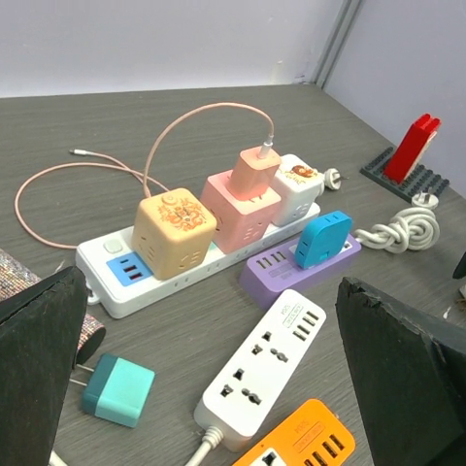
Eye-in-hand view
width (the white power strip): 5.0 centimeters
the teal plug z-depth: 30.8 centimeters
